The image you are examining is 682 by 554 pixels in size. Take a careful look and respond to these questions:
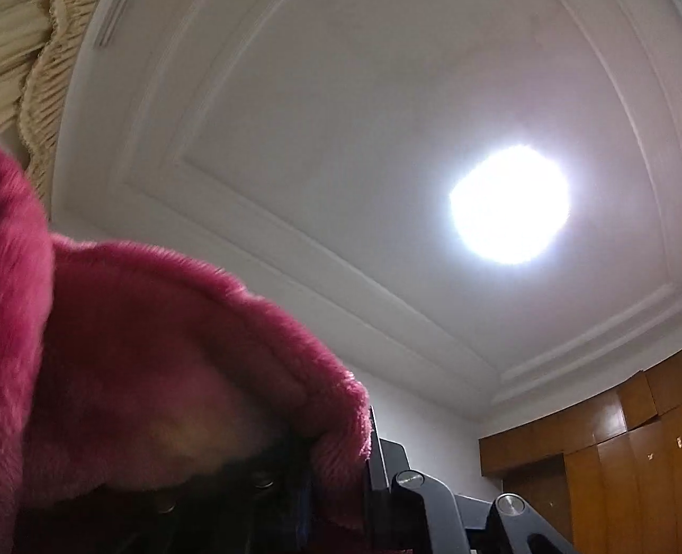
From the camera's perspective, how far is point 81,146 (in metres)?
1.42

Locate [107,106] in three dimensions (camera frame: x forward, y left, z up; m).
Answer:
(1.303, 1.258, 1.007)

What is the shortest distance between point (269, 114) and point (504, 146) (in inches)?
45.04

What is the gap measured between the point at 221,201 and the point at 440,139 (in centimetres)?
122.5

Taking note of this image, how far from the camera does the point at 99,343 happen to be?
0.273ft

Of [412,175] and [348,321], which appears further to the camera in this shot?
[348,321]

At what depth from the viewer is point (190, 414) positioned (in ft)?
0.28

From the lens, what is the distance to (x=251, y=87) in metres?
1.35

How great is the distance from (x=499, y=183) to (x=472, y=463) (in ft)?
8.59

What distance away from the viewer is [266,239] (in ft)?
6.38

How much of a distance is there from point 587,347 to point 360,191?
89.89 inches

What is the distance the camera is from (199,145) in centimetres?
156.4

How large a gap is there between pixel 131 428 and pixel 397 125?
1603mm

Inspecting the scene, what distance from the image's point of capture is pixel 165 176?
1.66m

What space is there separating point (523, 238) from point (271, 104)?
155.4 centimetres

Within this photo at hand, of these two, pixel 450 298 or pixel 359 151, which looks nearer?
pixel 359 151

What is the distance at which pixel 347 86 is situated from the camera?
1.34 metres

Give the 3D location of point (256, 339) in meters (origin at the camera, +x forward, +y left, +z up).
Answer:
(0.095, 0.025, -0.018)

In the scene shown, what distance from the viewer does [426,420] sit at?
2.62m

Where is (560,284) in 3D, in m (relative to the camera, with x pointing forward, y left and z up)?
(1.916, -1.512, 0.003)

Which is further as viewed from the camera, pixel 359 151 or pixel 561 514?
pixel 561 514
